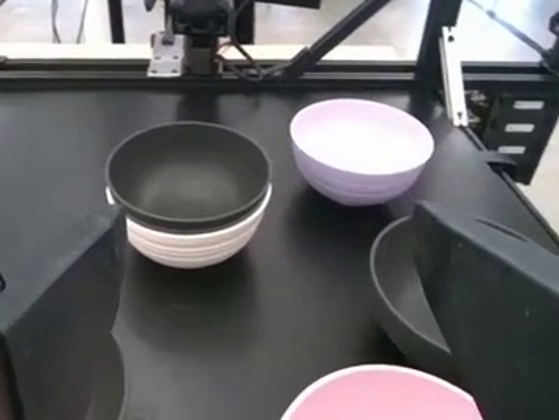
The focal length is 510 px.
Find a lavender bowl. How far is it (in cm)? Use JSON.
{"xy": [363, 144], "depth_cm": 61.3}
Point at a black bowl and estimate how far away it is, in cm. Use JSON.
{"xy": [187, 169], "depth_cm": 52.9}
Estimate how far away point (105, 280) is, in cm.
9.1
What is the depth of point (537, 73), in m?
0.838
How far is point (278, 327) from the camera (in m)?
0.429
